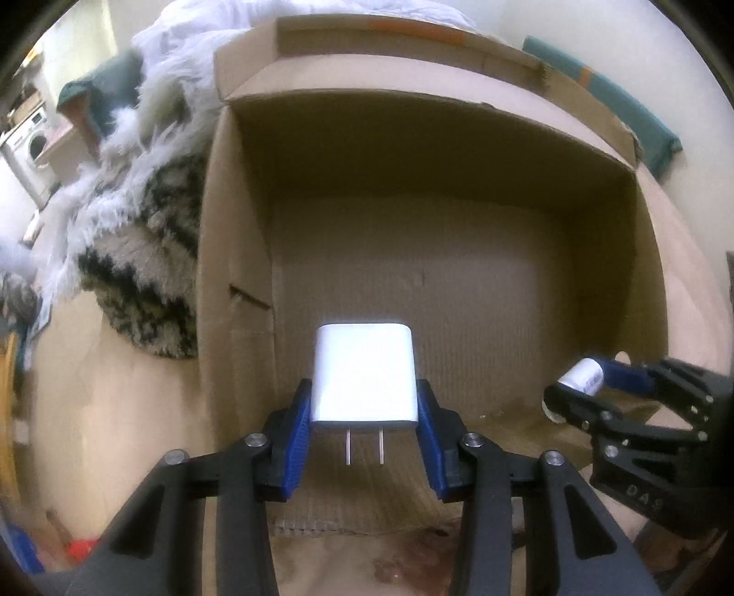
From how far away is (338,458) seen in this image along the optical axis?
0.160 m

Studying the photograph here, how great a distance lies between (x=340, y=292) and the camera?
19.3 cm

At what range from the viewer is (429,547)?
14.1 cm

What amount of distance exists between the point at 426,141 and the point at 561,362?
20.8 centimetres

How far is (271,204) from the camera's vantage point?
0.599 feet

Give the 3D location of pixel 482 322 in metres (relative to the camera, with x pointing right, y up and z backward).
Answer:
(0.089, -0.008, -0.200)

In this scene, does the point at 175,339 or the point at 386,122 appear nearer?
the point at 386,122

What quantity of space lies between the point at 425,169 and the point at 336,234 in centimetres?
7.7

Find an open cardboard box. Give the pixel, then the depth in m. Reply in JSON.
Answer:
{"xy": [459, 193], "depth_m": 0.196}

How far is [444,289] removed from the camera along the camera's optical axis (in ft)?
0.657

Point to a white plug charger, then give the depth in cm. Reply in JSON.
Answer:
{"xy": [365, 372], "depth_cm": 10.3}

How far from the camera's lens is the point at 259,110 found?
9.8 centimetres

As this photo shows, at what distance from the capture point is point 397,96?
0.329 ft

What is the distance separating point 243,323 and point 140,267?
10.1 cm

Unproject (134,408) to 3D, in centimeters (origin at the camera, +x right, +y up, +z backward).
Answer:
(-19.1, -8.0, -16.8)

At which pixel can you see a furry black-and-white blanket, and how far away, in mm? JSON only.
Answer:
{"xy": [142, 257], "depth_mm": 145}

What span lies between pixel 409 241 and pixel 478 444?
0.521 feet

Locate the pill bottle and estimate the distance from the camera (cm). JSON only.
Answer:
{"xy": [583, 378], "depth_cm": 13.7}

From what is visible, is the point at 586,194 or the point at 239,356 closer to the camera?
the point at 239,356

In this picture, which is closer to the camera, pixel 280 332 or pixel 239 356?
pixel 239 356

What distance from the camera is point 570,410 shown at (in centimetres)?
11.8
